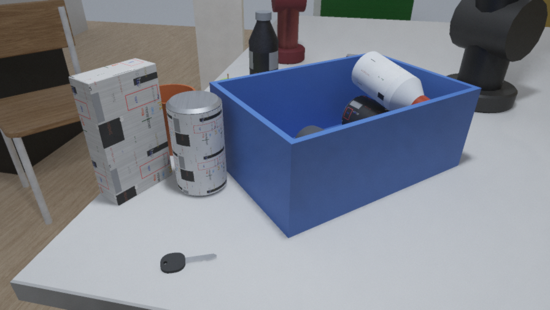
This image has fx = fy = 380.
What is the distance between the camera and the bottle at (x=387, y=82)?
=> 21 inches
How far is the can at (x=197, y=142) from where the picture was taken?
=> 17 inches
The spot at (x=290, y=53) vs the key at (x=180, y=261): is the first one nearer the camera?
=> No
